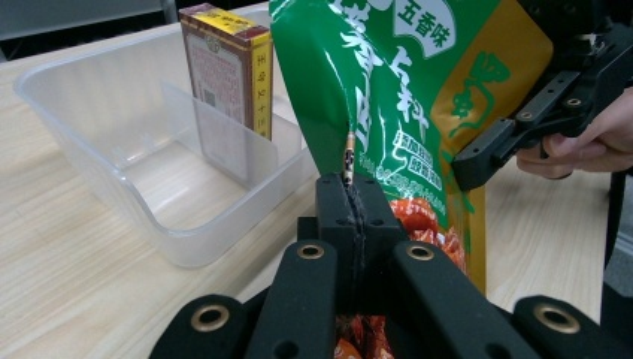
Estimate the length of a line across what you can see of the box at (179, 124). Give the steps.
Actual span ≈ 16.4 cm
Opposite edges: (111, 44), (260, 219)
Span in the image = sqrt((260 - 111)^2 + (219 - 44)^2) = 230 px
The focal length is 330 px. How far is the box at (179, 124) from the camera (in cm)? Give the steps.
Distance = focal length * actual span / span in the image = 330 * 16.4 / 230 = 23.5 cm
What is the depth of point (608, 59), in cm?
17.5
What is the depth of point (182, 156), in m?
0.29
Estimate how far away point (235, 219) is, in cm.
20.1
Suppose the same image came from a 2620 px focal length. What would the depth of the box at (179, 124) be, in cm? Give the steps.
Distance = focal length * actual span / span in the image = 2620 * 16.4 / 230 = 186.8 cm
